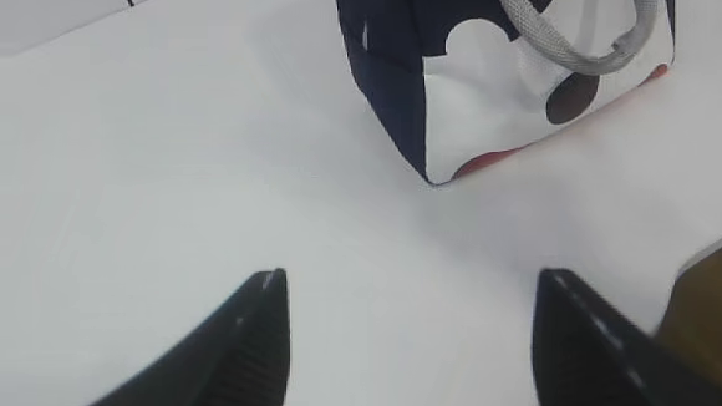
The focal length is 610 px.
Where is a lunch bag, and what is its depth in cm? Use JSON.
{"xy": [497, 9], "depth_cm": 34.4}
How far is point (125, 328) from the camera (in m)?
0.404
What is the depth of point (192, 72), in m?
0.575
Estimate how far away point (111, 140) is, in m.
0.530
